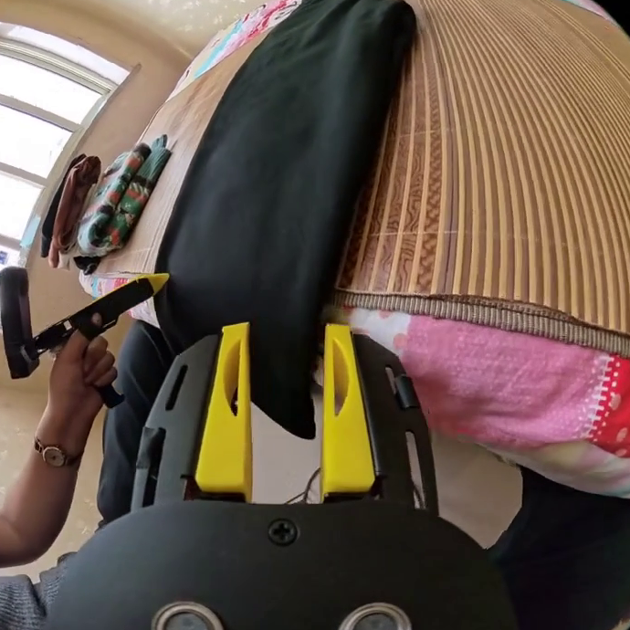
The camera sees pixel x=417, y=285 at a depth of 0.143 m.
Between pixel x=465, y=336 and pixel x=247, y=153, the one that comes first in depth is pixel x=465, y=336.
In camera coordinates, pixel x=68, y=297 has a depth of 0.981 m.
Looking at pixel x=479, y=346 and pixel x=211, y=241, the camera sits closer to pixel x=479, y=346.
